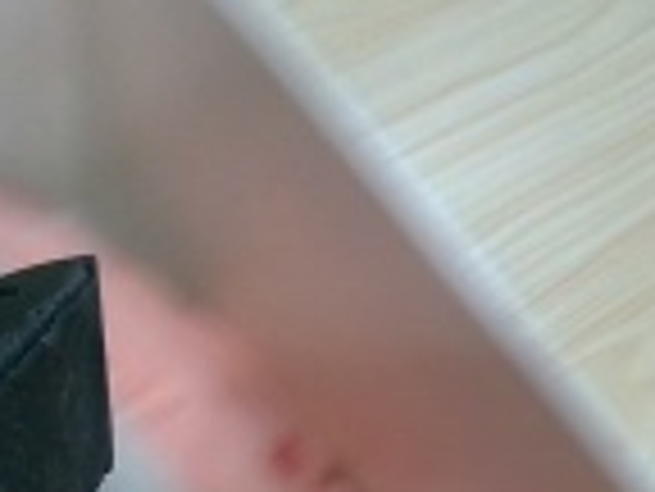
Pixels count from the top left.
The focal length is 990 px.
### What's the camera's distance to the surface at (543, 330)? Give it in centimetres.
The surface at (543, 330) sits about 32 centimetres away.

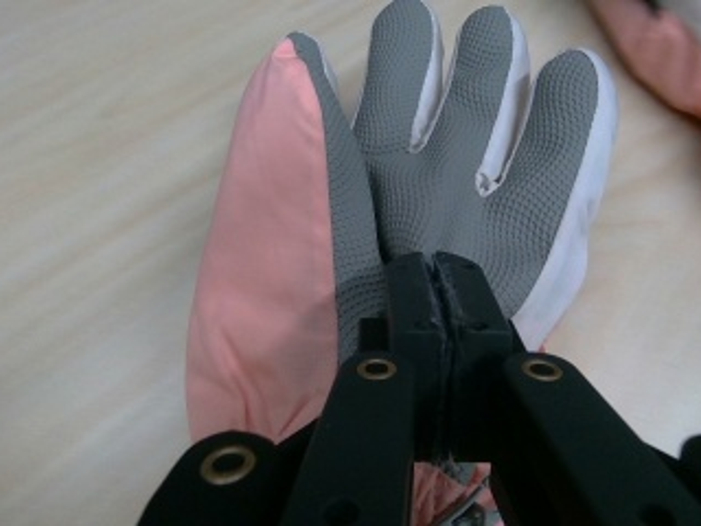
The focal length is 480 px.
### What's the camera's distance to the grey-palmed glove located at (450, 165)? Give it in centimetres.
The grey-palmed glove located at (450, 165) sits about 14 centimetres away.

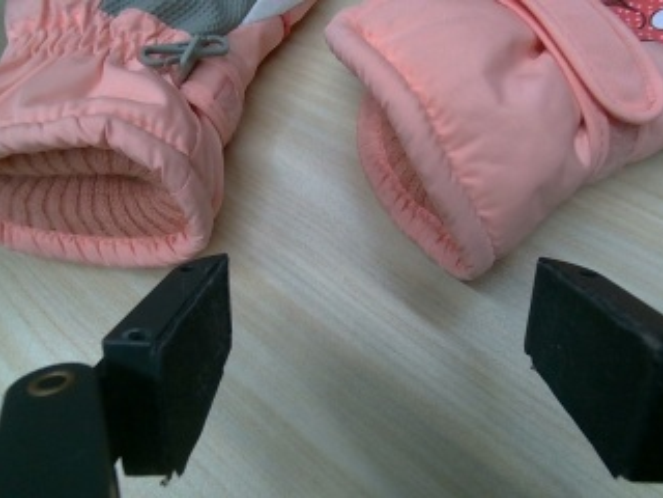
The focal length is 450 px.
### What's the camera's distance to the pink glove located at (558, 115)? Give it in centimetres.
The pink glove located at (558, 115) sits about 11 centimetres away.

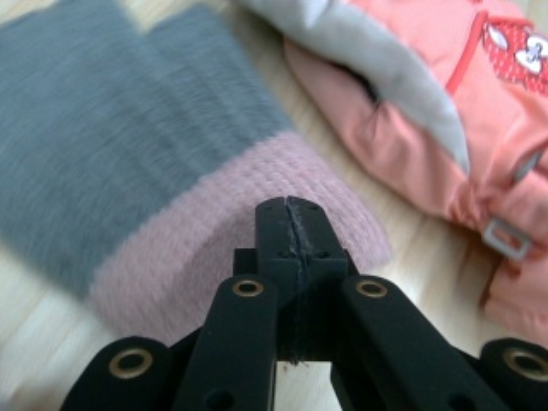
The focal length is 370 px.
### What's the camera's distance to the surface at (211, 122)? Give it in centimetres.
The surface at (211, 122) sits about 14 centimetres away.

